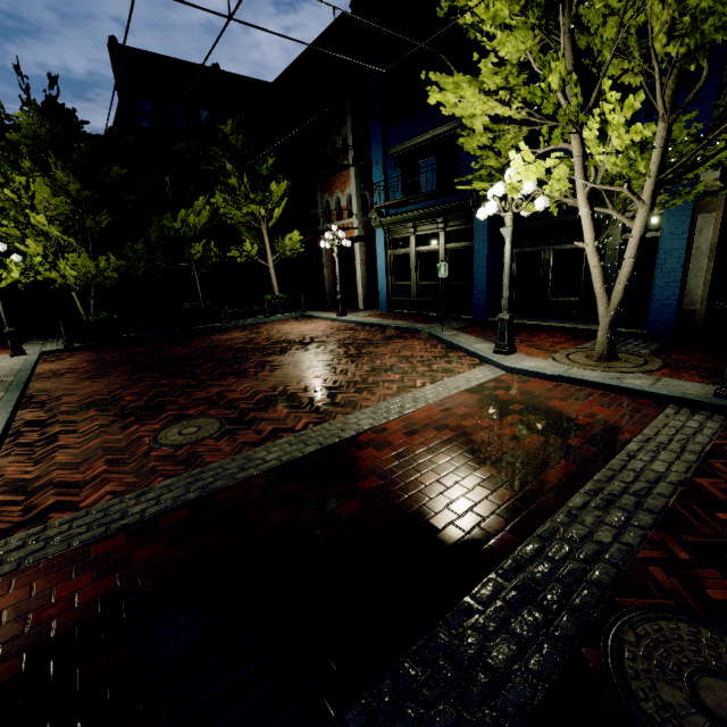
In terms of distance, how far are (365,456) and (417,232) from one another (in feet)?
38.6

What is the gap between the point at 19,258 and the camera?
11.2 m

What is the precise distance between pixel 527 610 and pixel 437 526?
36.0 inches

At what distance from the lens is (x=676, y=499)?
3.29m

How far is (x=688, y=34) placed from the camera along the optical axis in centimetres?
475

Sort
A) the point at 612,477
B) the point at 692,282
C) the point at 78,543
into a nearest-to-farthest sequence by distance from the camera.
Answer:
the point at 78,543
the point at 612,477
the point at 692,282

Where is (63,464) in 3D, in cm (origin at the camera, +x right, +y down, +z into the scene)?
(-388, 130, 470)

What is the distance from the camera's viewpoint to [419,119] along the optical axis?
13102 millimetres

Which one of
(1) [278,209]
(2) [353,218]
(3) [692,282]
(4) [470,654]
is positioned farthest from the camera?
(2) [353,218]

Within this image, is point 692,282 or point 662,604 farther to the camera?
point 692,282

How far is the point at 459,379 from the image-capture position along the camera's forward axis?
6.87 meters

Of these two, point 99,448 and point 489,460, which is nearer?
point 489,460

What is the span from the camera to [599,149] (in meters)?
5.57

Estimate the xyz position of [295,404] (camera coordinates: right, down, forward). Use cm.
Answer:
(-115, 71, 619)

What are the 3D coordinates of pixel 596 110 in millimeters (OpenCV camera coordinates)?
(3392, -3672, 5281)

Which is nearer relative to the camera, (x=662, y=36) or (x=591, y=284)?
(x=662, y=36)

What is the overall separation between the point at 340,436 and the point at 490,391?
9.28 ft

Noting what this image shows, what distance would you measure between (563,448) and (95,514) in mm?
5069

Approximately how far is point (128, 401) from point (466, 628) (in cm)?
699

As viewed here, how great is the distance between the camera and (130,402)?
6871 millimetres

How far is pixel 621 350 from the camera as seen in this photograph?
757 cm

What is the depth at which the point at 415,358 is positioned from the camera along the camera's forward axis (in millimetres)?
8633

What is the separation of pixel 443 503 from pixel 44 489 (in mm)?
4447
